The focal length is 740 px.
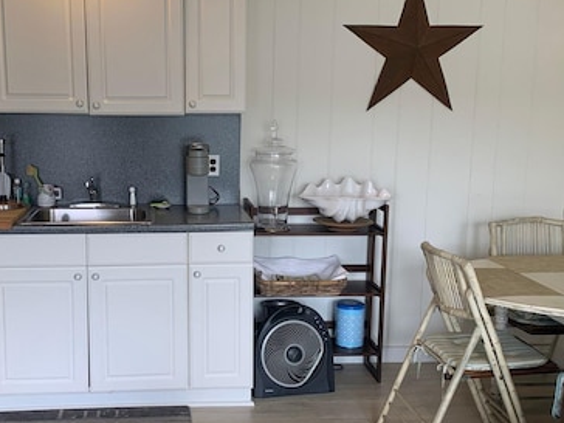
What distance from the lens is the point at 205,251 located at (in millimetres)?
3373

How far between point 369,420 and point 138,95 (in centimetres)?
185

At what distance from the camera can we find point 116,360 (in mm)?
3363

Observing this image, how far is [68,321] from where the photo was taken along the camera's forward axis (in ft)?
10.8

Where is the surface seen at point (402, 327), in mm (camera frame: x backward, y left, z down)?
(-4200, -663, 648)

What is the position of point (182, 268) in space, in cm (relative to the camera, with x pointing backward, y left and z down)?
(-336, 46, 26)

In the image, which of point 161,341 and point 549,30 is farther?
point 549,30

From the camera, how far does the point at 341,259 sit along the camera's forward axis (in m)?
4.07

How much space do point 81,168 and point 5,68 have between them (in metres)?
0.64

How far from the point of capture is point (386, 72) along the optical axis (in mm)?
3978

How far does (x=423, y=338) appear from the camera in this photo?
323cm

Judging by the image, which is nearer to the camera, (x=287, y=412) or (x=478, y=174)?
(x=287, y=412)

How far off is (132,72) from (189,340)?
1283 mm

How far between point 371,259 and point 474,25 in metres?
1.33

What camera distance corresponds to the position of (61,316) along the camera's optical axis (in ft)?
10.8

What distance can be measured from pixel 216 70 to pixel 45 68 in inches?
31.3

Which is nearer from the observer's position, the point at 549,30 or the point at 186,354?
the point at 186,354

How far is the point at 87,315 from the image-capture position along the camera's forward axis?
331cm

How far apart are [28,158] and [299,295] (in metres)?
1.54

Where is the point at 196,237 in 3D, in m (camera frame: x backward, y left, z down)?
(-3.35, 0.39, 0.12)

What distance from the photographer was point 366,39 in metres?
3.94
